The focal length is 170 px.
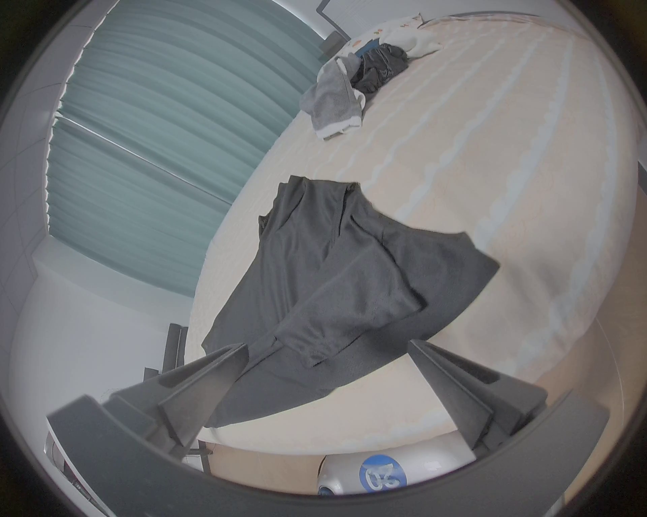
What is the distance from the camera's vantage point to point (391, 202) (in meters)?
0.177

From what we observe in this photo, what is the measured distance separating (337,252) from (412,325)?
4.26 inches

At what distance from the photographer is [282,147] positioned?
2.378 feet

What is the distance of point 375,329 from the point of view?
13.8cm

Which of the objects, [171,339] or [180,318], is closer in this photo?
[171,339]

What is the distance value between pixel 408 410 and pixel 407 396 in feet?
0.038

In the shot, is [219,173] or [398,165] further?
[219,173]

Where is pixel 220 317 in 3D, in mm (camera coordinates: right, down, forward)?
(-280, 160, 422)

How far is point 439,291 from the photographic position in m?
0.111

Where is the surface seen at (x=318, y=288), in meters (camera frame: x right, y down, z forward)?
(-0.005, 0.032, 0.191)

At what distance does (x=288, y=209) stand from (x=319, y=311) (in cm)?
23.0

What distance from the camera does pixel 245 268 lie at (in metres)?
0.427

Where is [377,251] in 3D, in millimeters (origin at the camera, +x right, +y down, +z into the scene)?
(51, -6, 159)

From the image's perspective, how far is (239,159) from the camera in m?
1.339

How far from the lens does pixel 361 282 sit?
6.32 inches

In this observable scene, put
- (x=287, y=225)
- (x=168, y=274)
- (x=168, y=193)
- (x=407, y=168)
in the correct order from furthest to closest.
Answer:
(x=168, y=274)
(x=168, y=193)
(x=287, y=225)
(x=407, y=168)

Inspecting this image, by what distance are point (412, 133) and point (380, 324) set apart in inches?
9.48

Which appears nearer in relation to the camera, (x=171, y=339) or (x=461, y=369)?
(x=461, y=369)

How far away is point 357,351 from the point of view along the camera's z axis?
0.142 m

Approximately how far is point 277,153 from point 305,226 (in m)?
0.701

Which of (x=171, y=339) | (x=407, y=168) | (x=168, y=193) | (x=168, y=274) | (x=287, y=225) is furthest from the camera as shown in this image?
(x=168, y=274)

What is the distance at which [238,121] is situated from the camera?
112.2 centimetres
